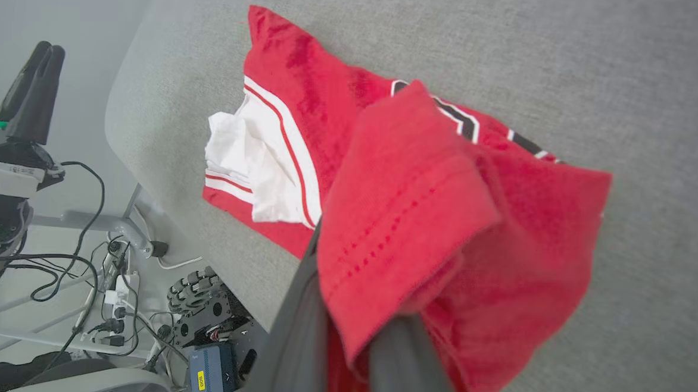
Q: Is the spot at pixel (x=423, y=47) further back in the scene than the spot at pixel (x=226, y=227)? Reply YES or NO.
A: NO
